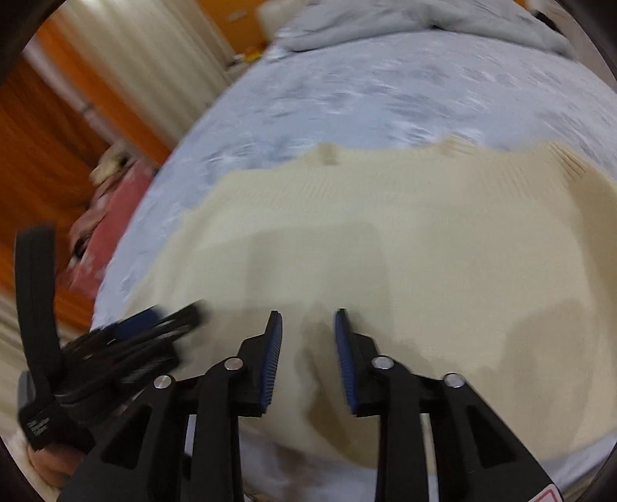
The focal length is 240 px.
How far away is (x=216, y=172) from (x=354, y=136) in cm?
25.1

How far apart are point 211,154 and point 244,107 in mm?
210

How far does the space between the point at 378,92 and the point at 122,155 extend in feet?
4.632

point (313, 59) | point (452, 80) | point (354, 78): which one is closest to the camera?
point (452, 80)

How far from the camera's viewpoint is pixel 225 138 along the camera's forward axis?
46.6cm

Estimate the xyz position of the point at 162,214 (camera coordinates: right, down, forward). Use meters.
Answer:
(-0.296, -0.091, 0.412)

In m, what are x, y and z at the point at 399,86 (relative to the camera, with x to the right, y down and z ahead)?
(0.159, -0.306, 0.320)

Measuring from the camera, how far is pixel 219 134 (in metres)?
0.497

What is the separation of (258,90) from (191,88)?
110.7cm

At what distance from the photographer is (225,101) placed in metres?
0.672

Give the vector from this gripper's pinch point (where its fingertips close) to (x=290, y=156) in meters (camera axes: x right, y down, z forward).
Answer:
(-0.028, -0.183, 0.189)

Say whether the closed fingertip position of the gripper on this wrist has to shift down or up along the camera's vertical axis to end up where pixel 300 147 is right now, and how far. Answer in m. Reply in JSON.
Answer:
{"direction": "up", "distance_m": 0.198}

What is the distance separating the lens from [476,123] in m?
0.218

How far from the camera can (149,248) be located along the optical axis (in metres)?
0.375

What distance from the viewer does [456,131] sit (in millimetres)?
225

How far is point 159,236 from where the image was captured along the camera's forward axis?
0.375m

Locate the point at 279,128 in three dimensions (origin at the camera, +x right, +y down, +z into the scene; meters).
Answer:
(-0.053, -0.233, 0.379)

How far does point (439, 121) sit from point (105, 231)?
1.424 m

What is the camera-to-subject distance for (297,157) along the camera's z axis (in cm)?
30.1

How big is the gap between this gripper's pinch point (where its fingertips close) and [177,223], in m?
0.339

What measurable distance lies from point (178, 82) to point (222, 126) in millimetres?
1198

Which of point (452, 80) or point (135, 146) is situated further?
point (135, 146)

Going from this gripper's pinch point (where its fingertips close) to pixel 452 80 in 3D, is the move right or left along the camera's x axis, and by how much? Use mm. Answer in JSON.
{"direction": "right", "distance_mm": 260}

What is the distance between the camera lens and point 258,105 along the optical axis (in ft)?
1.629

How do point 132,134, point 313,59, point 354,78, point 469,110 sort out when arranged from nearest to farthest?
point 469,110 < point 354,78 < point 313,59 < point 132,134

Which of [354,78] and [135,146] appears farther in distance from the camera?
[135,146]

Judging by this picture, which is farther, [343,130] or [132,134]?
[132,134]
